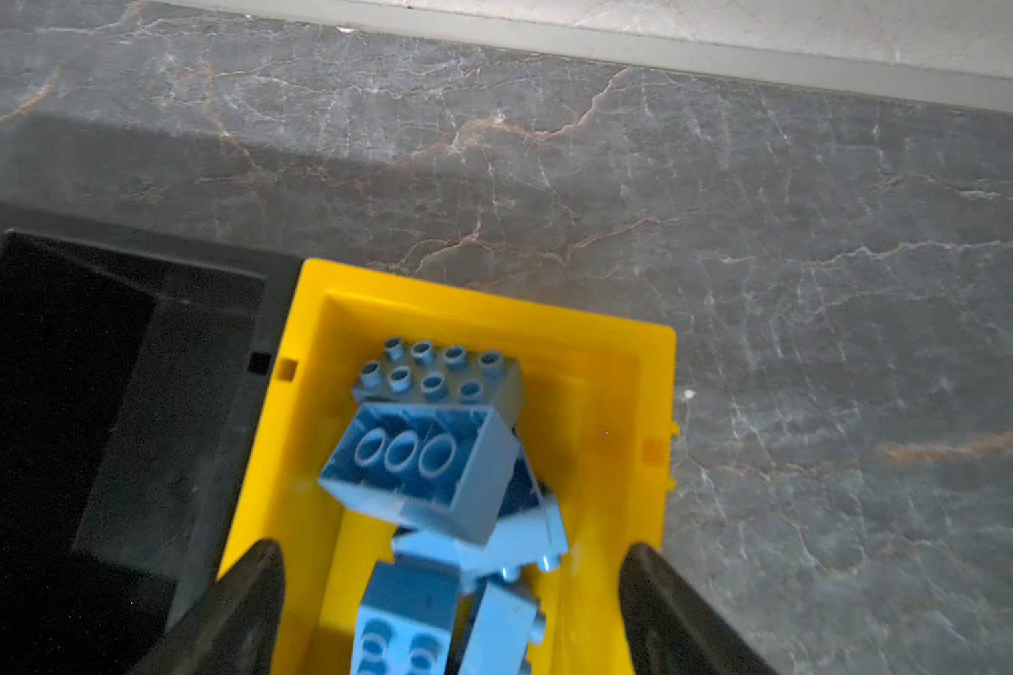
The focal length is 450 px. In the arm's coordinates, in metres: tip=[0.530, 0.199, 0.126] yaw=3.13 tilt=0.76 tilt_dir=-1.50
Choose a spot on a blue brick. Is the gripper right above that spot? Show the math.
Blue brick: at (421, 374)
Spot straight below the gripper: (458, 537)
Error right in the picture ≈ -0.015 m
Error up in the picture ≈ 0.046 m
Picture right, in the arm's axes = (cos(yaw), sin(yaw)) = (cos(3.13), sin(3.13)) = (-1.000, 0.012)
Picture up, in the arm's axes = (-sin(yaw), cos(yaw)) = (-0.012, -1.000)
Move = error right × picture right + error up × picture up = -0.015 × (-1.000, 0.012) + 0.046 × (-0.012, -1.000) = (0.014, -0.046) m
Goal = tip + move = (0.530, 0.199) + (0.014, -0.046) = (0.544, 0.153) m
Distance to move = √(0.014² + (-0.046)²) = 0.048 m
Lined up (within 0.02 m)? 0.048 ≥ 0.02, so no
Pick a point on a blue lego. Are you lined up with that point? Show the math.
Blue lego: at (412, 599)
Spot straight below the gripper: (458, 537)
Error right in the picture ≈ -0.018 m
Error up in the picture ≈ -0.023 m
Picture right, in the arm's axes = (cos(yaw), sin(yaw)) = (cos(3.13), sin(3.13)) = (-1.000, 0.012)
Picture up, in the arm's axes = (-sin(yaw), cos(yaw)) = (-0.012, -1.000)
Move = error right × picture right + error up × picture up = -0.018 × (-1.000, 0.012) + (-0.023) × (-0.012, -1.000) = (0.018, 0.023) m
Goal = tip + move = (0.530, 0.199) + (0.018, 0.023) = (0.548, 0.222) m
Distance to move = √(0.018² + 0.023²) = 0.029 m
Lined up (within 0.02 m)? 0.029 ≥ 0.02, so no
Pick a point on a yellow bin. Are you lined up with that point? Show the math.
Yellow bin: at (576, 454)
Spot straight below the gripper: (458, 537)
Error right in the picture ≈ 0.048 m
Error up in the picture ≈ 0.020 m
Picture right, in the arm's axes = (cos(yaw), sin(yaw)) = (cos(3.13), sin(3.13)) = (-1.000, 0.012)
Picture up, in the arm's axes = (-sin(yaw), cos(yaw)) = (-0.012, -1.000)
Move = error right × picture right + error up × picture up = 0.048 × (-1.000, 0.012) + 0.020 × (-0.012, -1.000) = (-0.048, -0.019) m
Goal = tip + move = (0.530, 0.199) + (-0.048, -0.019) = (0.482, 0.180) m
Distance to move = √((-0.048)² + (-0.019)²) = 0.052 m
Lined up (within 0.02 m)? 0.052 ≥ 0.02, so no
